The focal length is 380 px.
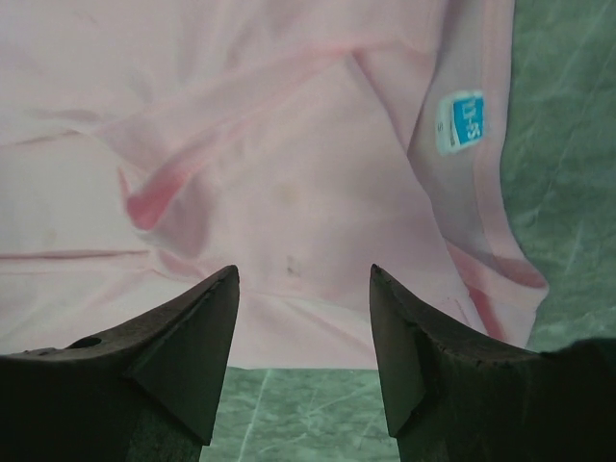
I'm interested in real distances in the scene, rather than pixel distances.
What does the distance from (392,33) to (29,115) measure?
8.51 inches

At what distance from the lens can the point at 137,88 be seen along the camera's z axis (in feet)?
0.677

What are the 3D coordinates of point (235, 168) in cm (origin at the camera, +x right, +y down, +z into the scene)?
(-4.5, -3.3, 21.0)

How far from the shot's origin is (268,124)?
198 millimetres

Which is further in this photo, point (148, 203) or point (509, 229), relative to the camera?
point (148, 203)

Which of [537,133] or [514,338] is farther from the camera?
[514,338]

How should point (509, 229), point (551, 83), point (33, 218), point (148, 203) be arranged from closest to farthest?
1. point (551, 83)
2. point (509, 229)
3. point (148, 203)
4. point (33, 218)

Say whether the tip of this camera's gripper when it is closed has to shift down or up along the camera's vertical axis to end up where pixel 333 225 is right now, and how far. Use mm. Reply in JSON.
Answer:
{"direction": "up", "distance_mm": 20}

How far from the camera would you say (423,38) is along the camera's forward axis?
0.560ft

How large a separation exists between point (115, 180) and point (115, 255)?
0.052 m

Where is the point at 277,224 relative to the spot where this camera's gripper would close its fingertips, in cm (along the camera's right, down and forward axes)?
(-1.6, -2.1, 6.7)

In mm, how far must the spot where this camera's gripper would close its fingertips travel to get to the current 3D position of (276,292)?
86

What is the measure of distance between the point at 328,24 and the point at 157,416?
6.78 inches

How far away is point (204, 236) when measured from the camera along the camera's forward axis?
8.98 inches

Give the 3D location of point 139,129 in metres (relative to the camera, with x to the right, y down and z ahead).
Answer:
(-0.100, -0.056, 0.213)

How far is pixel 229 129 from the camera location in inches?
8.00

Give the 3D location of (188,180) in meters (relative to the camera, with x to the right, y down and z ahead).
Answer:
(-0.073, -0.028, 0.218)

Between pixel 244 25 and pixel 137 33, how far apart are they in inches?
2.38

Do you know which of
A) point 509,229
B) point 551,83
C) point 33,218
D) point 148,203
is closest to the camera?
point 551,83

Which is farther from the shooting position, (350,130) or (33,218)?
(33,218)

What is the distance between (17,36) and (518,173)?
0.280 m

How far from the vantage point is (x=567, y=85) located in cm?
16.5

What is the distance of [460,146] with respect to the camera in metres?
0.182

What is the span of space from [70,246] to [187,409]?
211 mm

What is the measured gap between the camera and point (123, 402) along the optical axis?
63mm

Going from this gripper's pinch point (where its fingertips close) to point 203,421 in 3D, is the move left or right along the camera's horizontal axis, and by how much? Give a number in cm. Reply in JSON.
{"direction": "left", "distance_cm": 2.6}

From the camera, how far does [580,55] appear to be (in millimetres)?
161
